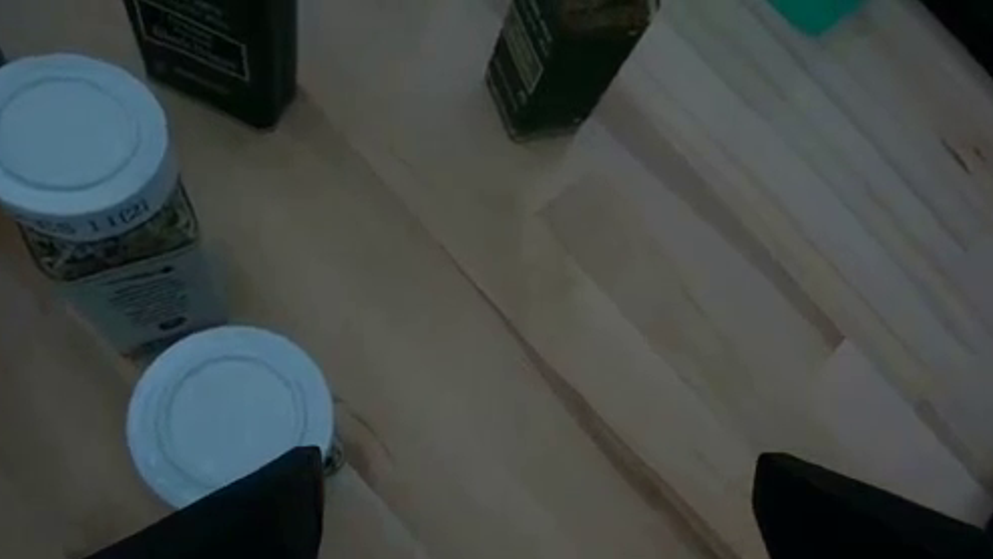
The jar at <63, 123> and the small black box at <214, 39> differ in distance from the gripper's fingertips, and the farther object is the small black box.
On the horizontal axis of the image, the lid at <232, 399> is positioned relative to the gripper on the left.
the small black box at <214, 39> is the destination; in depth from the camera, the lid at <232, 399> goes farther
